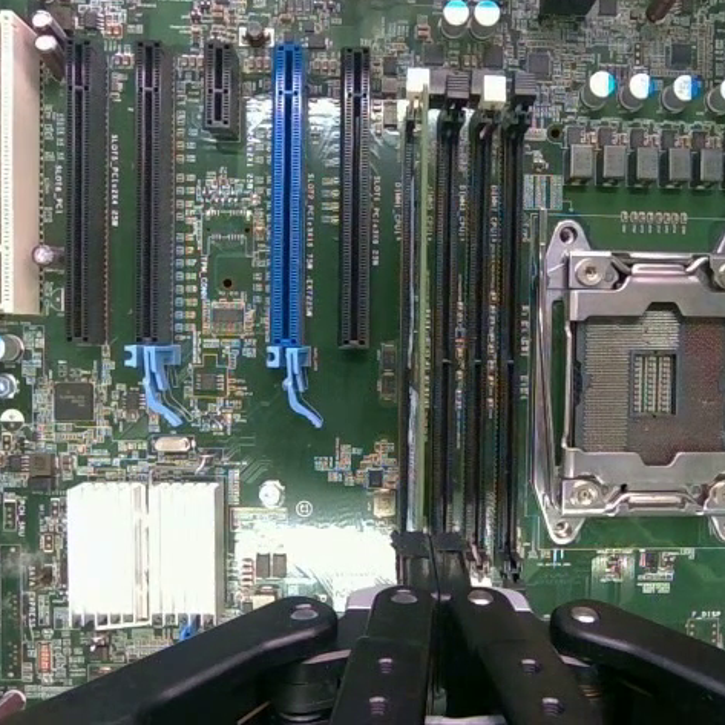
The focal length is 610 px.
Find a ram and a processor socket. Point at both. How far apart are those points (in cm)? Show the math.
Ram: at (423, 296), depth: about 18.7 cm
Processor socket: at (658, 382), depth: about 19.3 cm
Gap across the image: about 8.0 cm
Depth gap = 19.3 - 18.7 = 0.6 cm
Total distance = sqrt(gap across the image^2 + depth gap^2) = sqrt(8.0^2 + 0.6^2) = 8.0 cm
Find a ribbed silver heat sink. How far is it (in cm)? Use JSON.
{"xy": [146, 549], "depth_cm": 18.1}
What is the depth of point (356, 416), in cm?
19.2
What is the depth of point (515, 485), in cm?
19.2
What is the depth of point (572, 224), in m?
0.191
